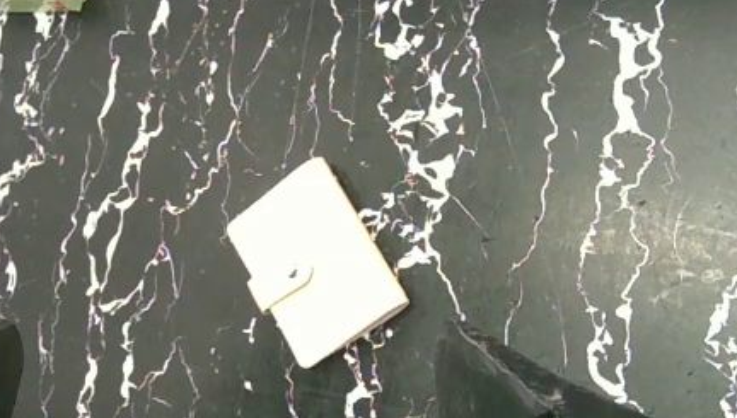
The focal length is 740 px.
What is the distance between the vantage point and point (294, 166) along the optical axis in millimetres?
470

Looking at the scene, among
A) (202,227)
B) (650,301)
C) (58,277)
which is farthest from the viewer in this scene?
(58,277)

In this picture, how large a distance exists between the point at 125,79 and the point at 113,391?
0.229m

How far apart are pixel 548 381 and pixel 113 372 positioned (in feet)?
1.455

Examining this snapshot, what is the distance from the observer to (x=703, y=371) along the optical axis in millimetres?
367

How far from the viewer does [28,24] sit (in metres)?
0.591

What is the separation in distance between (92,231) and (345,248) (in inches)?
8.37

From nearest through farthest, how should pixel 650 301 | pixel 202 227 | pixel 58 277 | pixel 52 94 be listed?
pixel 650 301 → pixel 202 227 → pixel 58 277 → pixel 52 94

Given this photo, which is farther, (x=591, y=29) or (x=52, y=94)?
(x=52, y=94)

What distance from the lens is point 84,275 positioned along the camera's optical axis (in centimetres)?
51.9

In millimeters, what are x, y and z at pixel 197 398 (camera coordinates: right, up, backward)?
(-111, -123, -464)

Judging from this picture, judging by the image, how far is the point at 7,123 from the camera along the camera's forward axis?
1.902 feet

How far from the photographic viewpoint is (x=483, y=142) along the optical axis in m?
0.428

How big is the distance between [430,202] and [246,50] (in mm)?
171

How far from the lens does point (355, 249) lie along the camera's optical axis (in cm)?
42.4

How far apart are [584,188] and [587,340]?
0.078 meters

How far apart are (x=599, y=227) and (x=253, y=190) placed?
0.686 ft

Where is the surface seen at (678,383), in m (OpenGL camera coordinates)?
(0.145, -0.083, -0.370)

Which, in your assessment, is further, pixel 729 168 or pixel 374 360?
pixel 374 360

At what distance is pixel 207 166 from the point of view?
49.5cm

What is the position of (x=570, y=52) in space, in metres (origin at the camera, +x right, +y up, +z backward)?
(0.106, 0.083, -0.420)

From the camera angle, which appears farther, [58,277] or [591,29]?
[58,277]

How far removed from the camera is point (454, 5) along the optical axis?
0.450 metres
